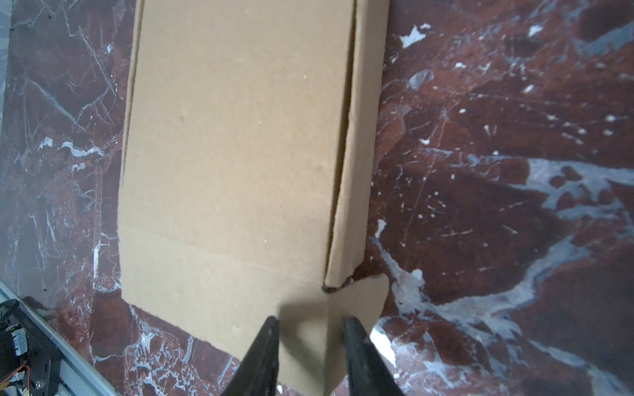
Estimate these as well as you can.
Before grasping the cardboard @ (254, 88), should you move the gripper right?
No.

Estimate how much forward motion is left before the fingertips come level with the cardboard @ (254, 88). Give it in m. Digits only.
0.05

